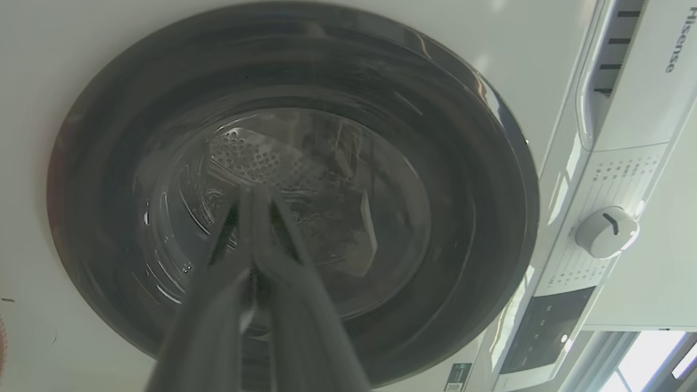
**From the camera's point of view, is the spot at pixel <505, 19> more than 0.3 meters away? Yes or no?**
Yes.

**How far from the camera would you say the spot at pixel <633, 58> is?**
Roughly 0.393 meters.

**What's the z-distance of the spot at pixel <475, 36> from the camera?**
Roughly 0.358 meters.

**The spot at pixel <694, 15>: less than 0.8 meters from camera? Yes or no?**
Yes.

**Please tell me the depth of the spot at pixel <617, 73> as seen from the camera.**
Roughly 0.400 meters.

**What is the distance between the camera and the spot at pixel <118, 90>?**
Roughly 0.329 meters.

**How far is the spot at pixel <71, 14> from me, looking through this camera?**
Roughly 0.309 meters.

